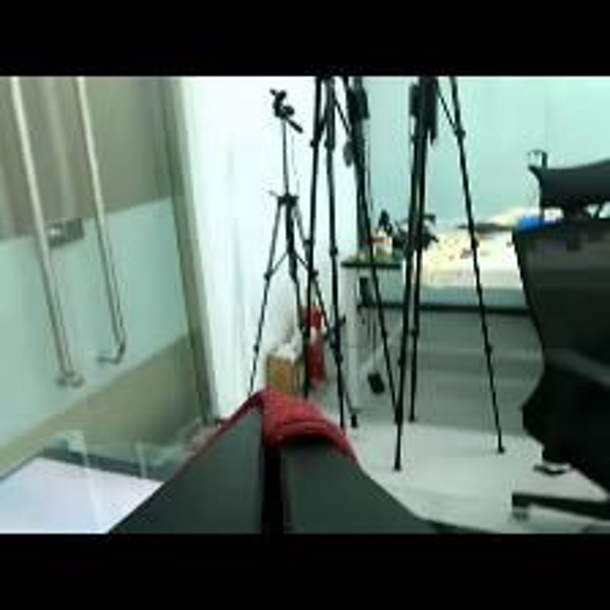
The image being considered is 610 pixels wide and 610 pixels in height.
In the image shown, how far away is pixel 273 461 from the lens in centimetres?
13.6

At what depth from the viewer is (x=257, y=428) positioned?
0.146m

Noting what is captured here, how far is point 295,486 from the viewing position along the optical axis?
4.68 inches

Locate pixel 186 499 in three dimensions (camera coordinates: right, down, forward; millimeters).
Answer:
(-14, 28, 110)

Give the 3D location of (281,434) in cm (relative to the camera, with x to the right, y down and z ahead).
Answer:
(0.4, 2.1, 13.9)

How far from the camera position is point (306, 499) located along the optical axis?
0.111 metres

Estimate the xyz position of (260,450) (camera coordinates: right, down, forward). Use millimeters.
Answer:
(-1, 24, 134)

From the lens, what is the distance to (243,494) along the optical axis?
113 millimetres

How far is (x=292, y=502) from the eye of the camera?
11.3cm

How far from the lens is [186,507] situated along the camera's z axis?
10.7 centimetres

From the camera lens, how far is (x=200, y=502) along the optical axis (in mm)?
109

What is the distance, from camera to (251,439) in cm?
13.9
